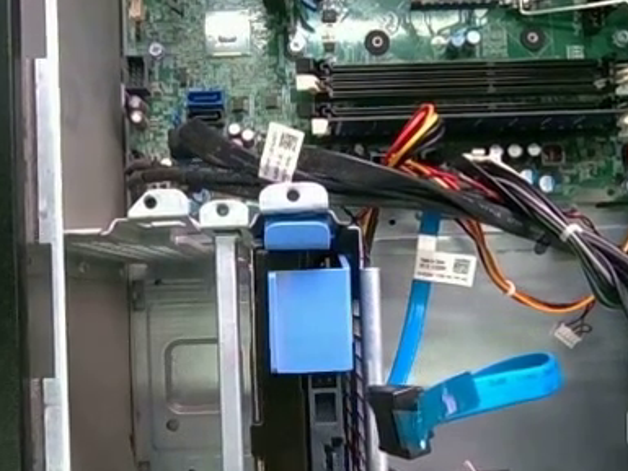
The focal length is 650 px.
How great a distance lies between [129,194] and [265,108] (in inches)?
2.95

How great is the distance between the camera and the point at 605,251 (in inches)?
9.61

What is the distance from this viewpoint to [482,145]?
30.4cm

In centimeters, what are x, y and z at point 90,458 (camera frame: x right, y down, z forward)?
(-8.0, 8.0, 22.5)

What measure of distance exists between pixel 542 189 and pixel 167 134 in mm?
172

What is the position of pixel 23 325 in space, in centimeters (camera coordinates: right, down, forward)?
(-6.7, 2.1, 14.6)

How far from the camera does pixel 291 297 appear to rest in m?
0.163

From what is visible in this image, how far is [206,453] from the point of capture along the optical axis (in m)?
0.305

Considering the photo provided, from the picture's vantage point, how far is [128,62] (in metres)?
0.302

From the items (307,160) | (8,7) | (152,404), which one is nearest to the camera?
(8,7)

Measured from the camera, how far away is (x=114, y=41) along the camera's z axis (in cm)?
29.7

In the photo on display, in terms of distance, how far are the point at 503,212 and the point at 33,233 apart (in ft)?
0.565

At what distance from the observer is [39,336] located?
14.9 cm

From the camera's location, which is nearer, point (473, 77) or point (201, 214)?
point (201, 214)

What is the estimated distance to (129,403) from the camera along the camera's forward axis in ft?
0.972

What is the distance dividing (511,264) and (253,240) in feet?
0.614

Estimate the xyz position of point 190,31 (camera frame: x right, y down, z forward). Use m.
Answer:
(-0.059, -0.096, 0.311)

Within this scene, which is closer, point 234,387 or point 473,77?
point 234,387

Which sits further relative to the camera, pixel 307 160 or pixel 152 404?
pixel 152 404

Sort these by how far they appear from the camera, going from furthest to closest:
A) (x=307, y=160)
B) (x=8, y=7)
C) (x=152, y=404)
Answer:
1. (x=152, y=404)
2. (x=307, y=160)
3. (x=8, y=7)

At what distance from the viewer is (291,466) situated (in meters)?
0.164

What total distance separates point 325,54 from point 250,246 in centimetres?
16.9

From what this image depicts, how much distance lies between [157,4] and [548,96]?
0.190 meters
